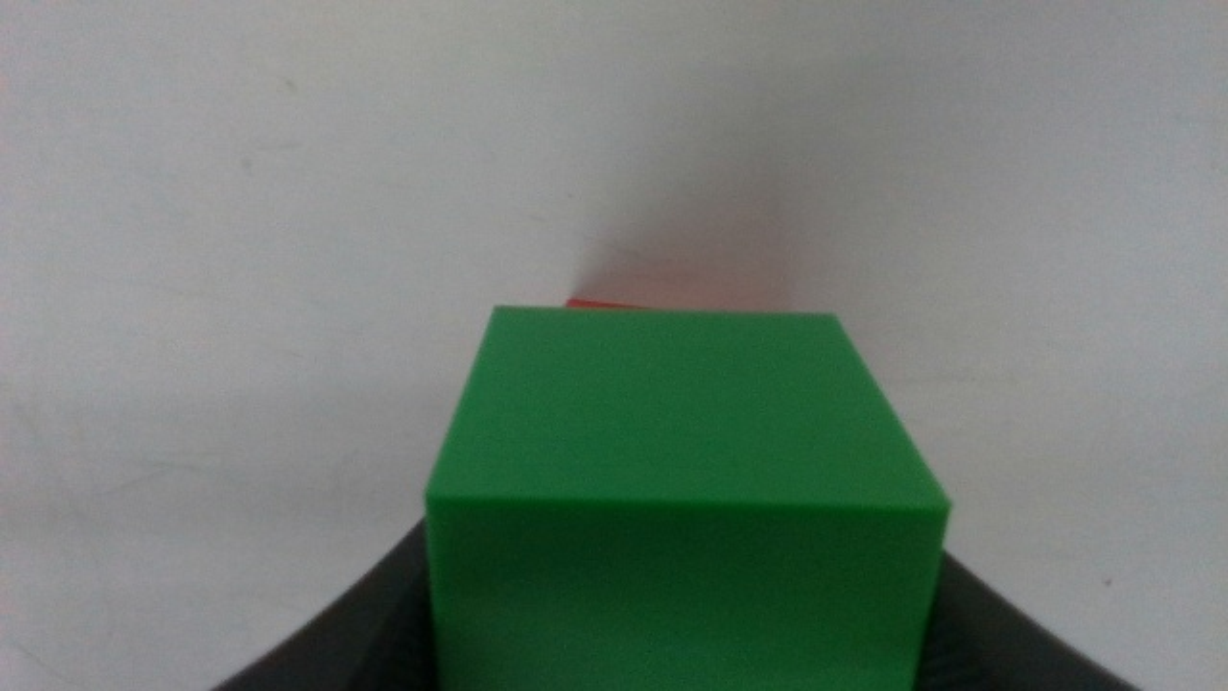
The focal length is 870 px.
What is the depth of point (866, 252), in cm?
19.1
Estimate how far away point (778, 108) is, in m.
0.185
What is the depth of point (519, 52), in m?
0.185
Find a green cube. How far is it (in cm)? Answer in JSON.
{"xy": [685, 488], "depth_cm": 9.5}
